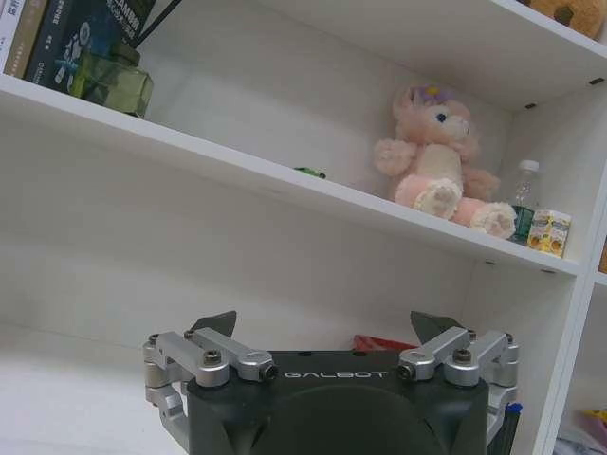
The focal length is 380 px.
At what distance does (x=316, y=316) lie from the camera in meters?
0.74

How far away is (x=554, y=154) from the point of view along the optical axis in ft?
2.28

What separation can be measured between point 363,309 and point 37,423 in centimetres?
54.8

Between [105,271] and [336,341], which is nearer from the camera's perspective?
[105,271]

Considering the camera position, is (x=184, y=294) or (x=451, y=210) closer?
(x=451, y=210)

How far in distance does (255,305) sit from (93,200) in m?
0.34

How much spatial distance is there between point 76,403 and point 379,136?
2.173ft

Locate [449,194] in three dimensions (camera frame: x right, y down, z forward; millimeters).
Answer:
(210, -56, 543)

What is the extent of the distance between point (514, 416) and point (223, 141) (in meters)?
0.64

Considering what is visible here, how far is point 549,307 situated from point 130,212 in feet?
2.40

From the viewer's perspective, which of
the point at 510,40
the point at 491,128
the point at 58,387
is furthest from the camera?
the point at 491,128

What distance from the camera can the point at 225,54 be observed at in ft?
2.23

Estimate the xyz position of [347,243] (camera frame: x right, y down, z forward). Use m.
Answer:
(0.086, 0.020, 0.749)

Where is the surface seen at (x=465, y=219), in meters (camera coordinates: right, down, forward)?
(0.260, -0.022, 0.603)

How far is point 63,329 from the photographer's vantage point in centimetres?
63.3

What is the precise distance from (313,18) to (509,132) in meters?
0.49

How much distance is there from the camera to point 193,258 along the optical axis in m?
0.68

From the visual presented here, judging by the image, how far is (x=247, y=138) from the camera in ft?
2.29

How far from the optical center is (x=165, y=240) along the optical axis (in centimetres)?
66.7

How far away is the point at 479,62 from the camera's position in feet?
2.25

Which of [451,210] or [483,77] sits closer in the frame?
[451,210]

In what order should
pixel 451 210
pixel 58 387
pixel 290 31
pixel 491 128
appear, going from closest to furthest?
pixel 58 387, pixel 451 210, pixel 290 31, pixel 491 128

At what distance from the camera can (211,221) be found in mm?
684
